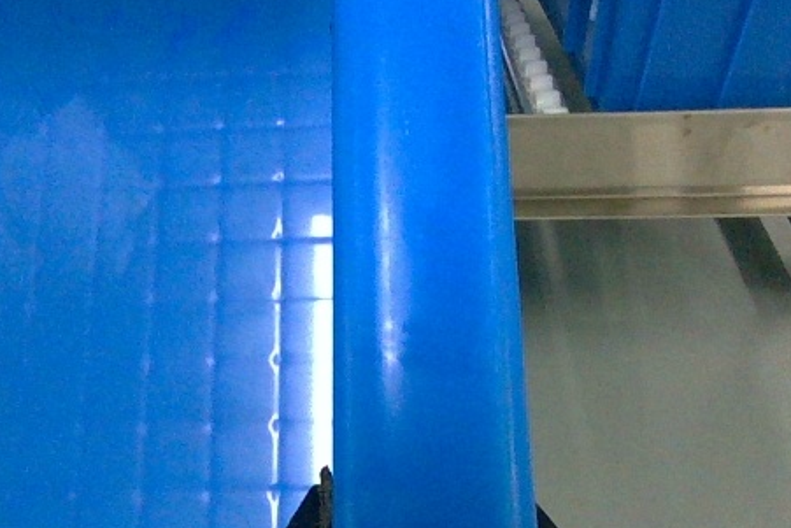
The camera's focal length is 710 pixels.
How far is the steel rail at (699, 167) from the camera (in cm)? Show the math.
Actual size: about 9.6 cm
Edges: (698, 111), (700, 217)
Size in the image = sqrt((700 - 698)^2 + (217 - 111)^2) = 106 px
Distance = focal length * actual size / size in the image = 710 * 9.6 / 106 = 64.3 cm
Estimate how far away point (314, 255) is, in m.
0.235
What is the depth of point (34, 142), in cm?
25.5
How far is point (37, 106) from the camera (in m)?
0.258
